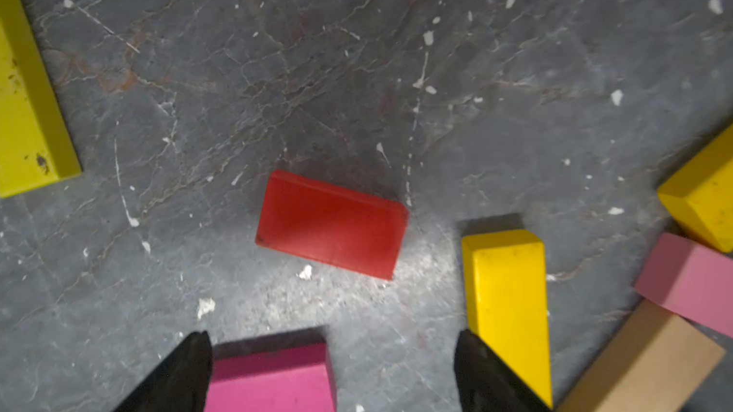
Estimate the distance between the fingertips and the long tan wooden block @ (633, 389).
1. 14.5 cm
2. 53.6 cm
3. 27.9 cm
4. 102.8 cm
1
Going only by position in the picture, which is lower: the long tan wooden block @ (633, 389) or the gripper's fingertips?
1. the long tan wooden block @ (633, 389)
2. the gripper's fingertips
1
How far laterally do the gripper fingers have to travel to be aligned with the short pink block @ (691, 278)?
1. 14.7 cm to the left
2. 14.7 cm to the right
2
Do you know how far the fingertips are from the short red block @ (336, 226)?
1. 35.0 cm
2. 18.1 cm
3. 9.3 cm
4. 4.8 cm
4
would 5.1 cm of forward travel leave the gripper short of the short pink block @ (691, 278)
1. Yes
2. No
2
